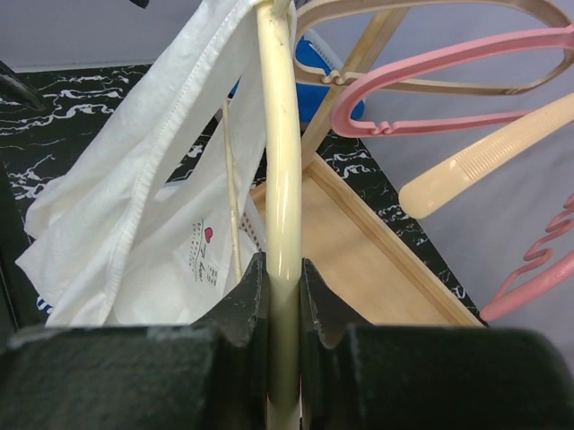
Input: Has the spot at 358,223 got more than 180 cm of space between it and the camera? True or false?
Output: False
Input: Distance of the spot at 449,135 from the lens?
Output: Around 68.0 cm.
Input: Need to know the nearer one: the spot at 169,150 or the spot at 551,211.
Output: The spot at 169,150, by the look of it.
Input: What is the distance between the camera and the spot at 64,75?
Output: 64.9 cm from the camera.
